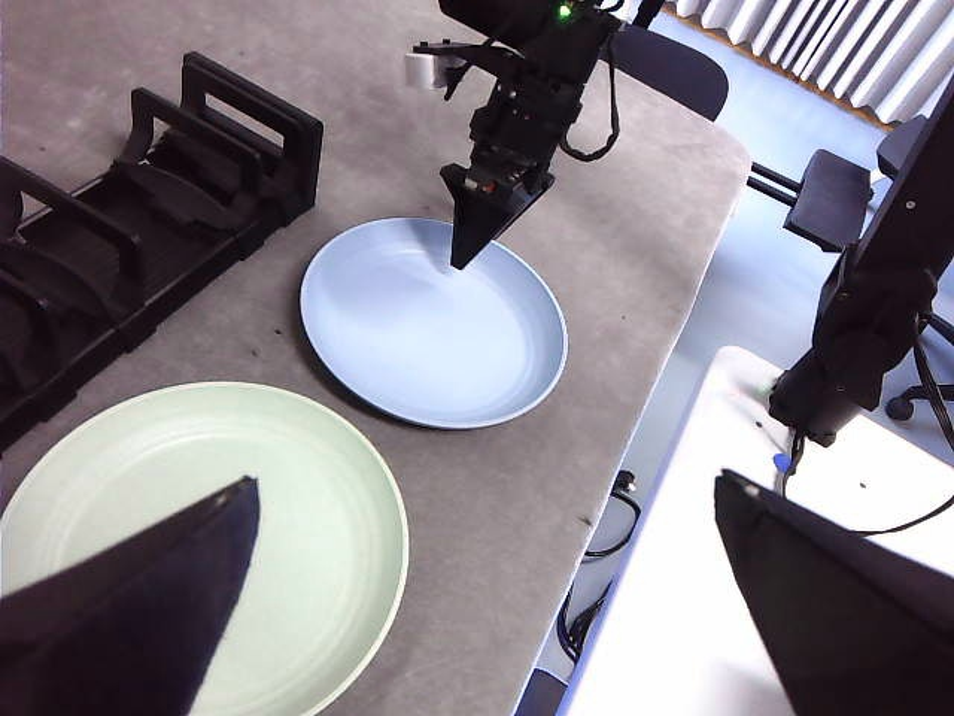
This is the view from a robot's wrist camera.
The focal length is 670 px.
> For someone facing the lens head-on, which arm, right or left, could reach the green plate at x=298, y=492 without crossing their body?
Right.
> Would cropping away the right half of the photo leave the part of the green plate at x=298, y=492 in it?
Yes.
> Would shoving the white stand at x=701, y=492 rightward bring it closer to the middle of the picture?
No.
